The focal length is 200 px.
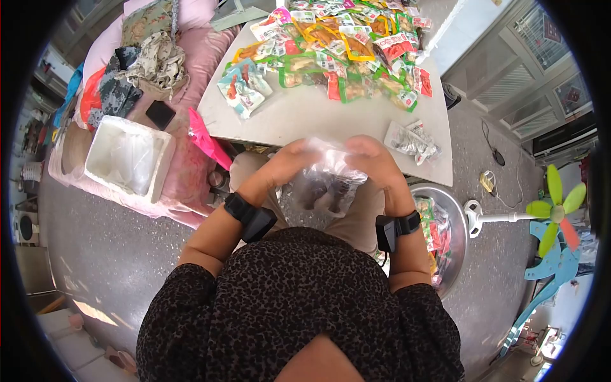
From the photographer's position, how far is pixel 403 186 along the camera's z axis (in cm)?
30.0

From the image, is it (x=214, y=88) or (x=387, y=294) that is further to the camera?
(x=214, y=88)

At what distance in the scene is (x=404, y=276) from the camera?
31.0 cm

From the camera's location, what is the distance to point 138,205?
481 millimetres

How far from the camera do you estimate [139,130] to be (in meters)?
0.411

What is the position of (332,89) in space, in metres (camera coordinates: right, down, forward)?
(0.069, -0.279, 0.476)

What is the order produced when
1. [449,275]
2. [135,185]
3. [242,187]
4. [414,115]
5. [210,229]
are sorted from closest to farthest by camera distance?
[210,229], [242,187], [135,185], [414,115], [449,275]

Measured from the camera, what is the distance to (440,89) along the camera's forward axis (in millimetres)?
529

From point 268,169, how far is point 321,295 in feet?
0.705

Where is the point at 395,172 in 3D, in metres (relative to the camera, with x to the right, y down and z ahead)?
(0.144, -0.030, 0.295)

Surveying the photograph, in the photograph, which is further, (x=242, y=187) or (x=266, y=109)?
(x=266, y=109)

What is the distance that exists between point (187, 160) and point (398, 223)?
61.3 cm

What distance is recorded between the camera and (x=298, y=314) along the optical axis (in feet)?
0.565

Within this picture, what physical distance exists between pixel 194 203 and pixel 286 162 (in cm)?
44.8

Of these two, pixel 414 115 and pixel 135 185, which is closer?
pixel 135 185

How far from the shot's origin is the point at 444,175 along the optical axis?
1.595 feet

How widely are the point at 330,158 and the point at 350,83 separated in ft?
0.962

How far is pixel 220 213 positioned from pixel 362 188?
0.357 meters

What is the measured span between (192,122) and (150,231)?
81.0 centimetres

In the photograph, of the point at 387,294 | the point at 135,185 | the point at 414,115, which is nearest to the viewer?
the point at 387,294

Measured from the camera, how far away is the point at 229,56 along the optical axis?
49.2 cm

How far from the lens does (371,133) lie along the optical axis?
1.571ft

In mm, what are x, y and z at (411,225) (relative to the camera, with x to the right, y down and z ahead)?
(184, 59, 306)
